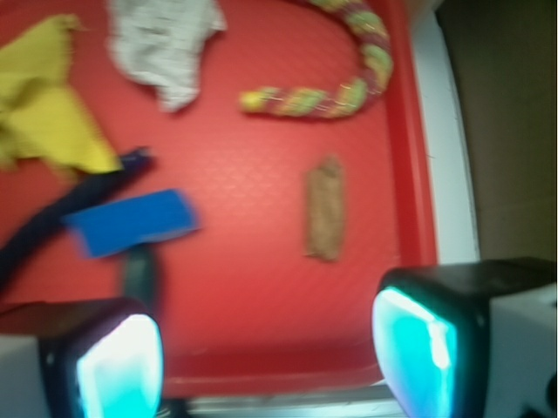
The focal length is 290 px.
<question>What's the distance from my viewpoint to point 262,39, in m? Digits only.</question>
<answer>0.203</answer>
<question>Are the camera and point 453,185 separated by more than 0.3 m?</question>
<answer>no</answer>
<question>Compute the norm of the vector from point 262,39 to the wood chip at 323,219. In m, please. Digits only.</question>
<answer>0.137</answer>
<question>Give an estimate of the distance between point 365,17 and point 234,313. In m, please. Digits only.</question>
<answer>0.219</answer>
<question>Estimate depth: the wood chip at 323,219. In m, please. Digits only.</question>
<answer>0.183</answer>
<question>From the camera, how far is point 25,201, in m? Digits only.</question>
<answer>0.184</answer>
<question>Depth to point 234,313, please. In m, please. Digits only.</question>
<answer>0.182</answer>
